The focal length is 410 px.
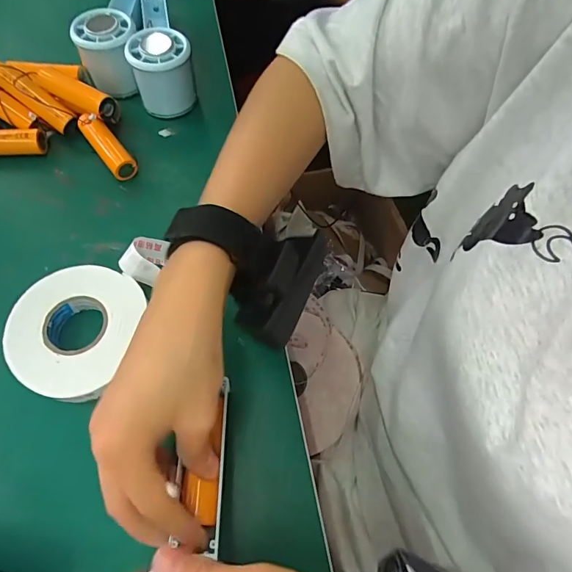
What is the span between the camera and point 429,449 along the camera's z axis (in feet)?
1.10

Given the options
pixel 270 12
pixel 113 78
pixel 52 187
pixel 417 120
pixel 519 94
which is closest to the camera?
pixel 519 94

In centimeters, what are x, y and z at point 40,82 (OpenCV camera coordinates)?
(-22.4, -18.6, 36.4)

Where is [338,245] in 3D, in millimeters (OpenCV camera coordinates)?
(113, -89, 898)

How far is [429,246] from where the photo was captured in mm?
317

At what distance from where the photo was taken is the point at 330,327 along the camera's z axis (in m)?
0.46

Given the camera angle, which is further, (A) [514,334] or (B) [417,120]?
(B) [417,120]

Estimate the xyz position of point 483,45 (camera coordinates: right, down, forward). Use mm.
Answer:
(102, -125, 212)

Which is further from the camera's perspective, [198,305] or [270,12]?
[270,12]

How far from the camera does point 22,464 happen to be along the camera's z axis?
10.37 inches

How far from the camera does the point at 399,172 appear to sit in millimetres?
315

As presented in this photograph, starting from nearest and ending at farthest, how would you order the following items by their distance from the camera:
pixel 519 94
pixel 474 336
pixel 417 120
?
pixel 519 94 < pixel 474 336 < pixel 417 120

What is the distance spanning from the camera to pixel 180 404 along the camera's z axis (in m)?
0.20

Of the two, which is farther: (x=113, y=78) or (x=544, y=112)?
(x=113, y=78)

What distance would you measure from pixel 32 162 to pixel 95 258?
0.412 feet

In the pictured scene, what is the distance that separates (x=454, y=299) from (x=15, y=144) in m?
0.38

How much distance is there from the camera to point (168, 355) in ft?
0.65

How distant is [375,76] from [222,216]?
0.14 metres

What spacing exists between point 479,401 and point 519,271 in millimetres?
76

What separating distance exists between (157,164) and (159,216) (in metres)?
0.06

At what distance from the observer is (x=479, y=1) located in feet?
0.66

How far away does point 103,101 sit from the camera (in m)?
0.36

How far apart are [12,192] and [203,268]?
26.0cm
